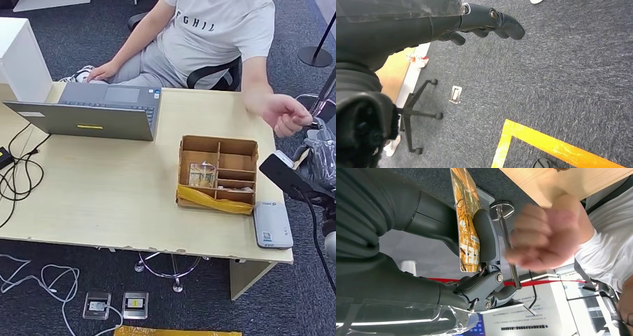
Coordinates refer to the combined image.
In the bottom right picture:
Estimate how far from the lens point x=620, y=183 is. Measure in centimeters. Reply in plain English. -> Relative to the camera, point x=620, y=183 sits at a depth of 62.9 cm.
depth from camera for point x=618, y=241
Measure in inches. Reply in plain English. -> From where the picture was taken, point x=618, y=241 is about 24.2 in away.
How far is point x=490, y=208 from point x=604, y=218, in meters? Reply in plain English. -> The distance from point x=490, y=208 to point x=604, y=218 is 1.393 m.
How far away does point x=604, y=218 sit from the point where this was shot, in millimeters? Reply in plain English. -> In this image, the depth of point x=604, y=218 is roughly 712 mm.
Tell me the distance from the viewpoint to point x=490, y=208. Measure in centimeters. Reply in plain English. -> Point x=490, y=208 lies at roughly 196.3 cm from the camera.
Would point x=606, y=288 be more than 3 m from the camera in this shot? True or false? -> False
